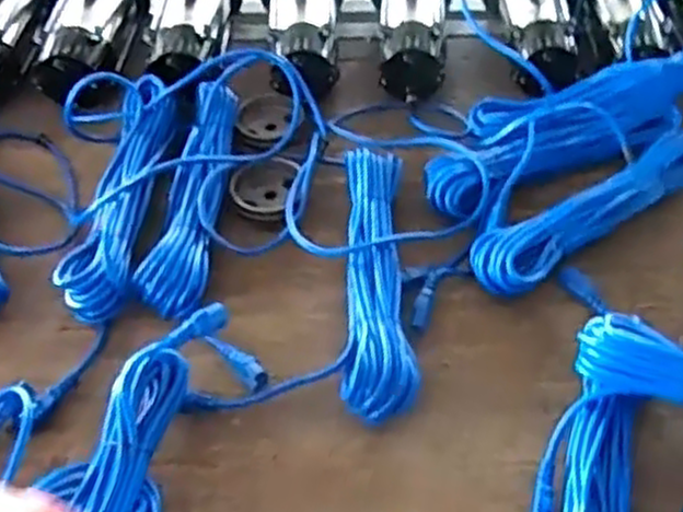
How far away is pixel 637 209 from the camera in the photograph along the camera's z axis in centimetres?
96.6

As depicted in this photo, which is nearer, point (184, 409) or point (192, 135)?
point (184, 409)

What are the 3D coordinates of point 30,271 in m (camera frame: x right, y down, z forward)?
(-0.336, 0.015, 0.935)

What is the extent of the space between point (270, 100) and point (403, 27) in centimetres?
20.6

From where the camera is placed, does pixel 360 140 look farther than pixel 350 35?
No

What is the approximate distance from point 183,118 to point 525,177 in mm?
441

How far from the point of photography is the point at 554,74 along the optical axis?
1.096 meters

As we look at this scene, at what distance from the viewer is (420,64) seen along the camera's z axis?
42.65 inches

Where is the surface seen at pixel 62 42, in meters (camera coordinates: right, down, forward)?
(-0.361, -0.279, 1.090)

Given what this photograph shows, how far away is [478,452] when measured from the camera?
78.7 centimetres

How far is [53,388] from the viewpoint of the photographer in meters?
0.819

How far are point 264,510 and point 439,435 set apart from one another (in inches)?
6.80

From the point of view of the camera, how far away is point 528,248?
88.5cm

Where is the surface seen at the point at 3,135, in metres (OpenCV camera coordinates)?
(-0.447, -0.162, 1.128)

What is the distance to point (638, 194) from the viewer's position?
968 mm

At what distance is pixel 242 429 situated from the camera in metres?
0.812

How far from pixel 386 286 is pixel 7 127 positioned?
0.606m

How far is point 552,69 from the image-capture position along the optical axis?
109.4cm

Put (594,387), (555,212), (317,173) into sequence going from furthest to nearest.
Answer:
(317,173) → (555,212) → (594,387)

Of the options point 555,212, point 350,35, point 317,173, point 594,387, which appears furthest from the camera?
point 350,35

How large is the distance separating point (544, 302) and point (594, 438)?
0.182 m

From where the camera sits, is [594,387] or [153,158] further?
[153,158]

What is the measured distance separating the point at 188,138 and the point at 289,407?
36.6 cm
